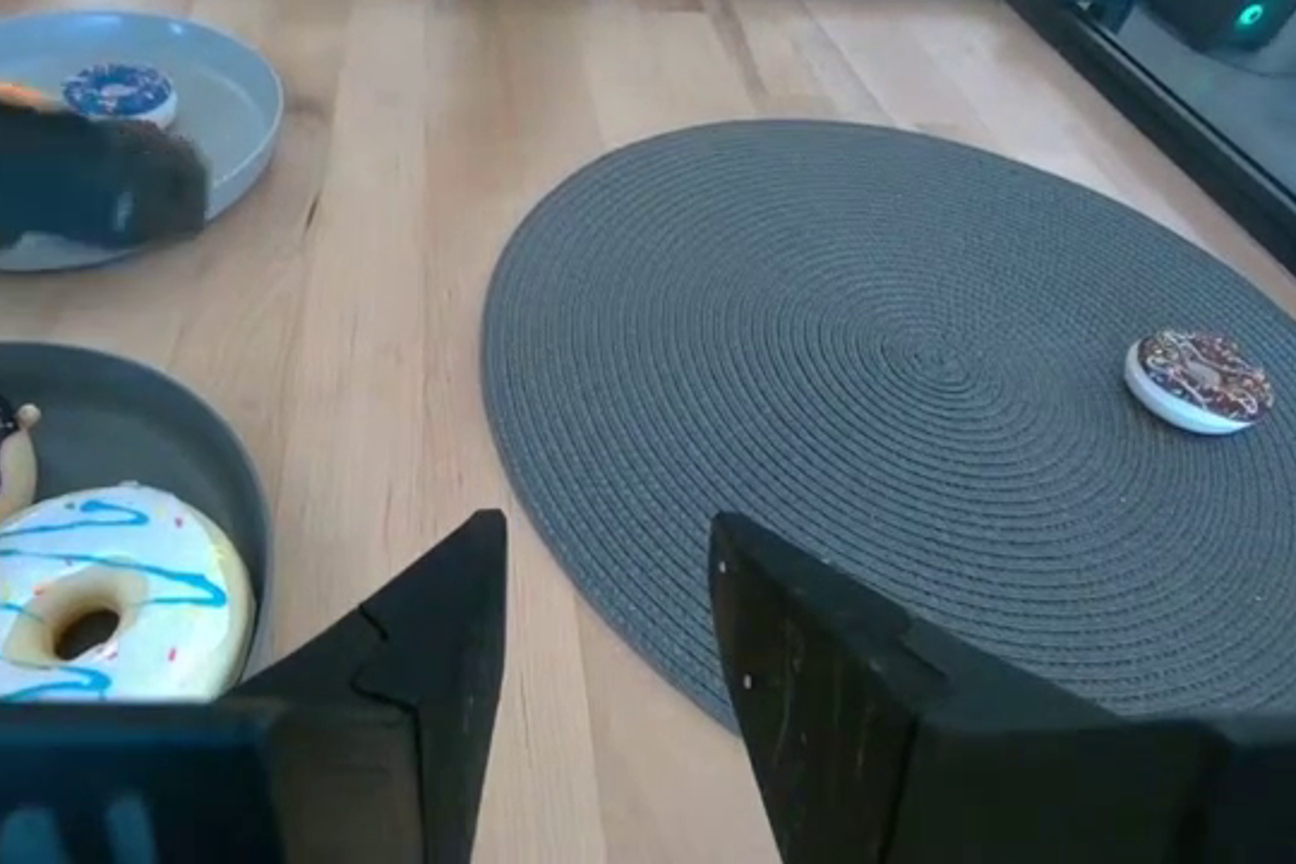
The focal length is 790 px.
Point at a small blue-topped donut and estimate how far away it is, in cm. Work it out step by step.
Position in the image: (116, 92)
Endpoints: (63, 84), (175, 100)
Size in pixels = √((175 − 63)² + (100 − 84)²) = 113 px
Real size ≈ 5.1 cm
Distance from the camera = focal length × real size ÷ size in pixels = 790 × 5.1 ÷ 113 = 35.7 cm
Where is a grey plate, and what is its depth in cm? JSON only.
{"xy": [126, 428], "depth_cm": 25.9}
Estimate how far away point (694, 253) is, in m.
0.35
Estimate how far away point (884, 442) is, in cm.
29.0
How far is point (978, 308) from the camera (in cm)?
34.4
